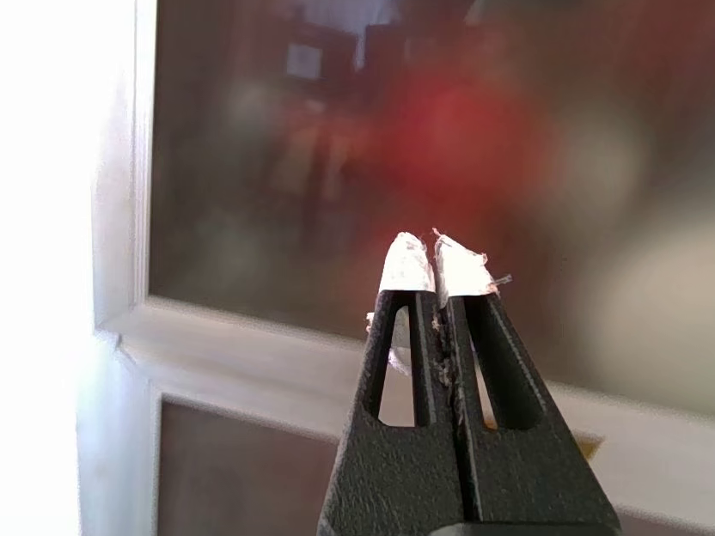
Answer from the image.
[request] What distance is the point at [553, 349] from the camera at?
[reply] 37.5 centimeters
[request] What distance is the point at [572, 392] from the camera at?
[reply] 38.3 centimeters
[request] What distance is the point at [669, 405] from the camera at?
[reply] 37.1 centimeters
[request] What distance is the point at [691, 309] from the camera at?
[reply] 34.5 centimeters
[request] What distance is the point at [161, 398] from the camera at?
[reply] 41.7 centimeters
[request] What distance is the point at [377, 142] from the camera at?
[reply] 34.1 centimeters
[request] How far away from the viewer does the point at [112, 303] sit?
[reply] 39.7 centimeters
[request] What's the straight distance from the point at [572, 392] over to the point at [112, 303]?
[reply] 33.4 centimeters
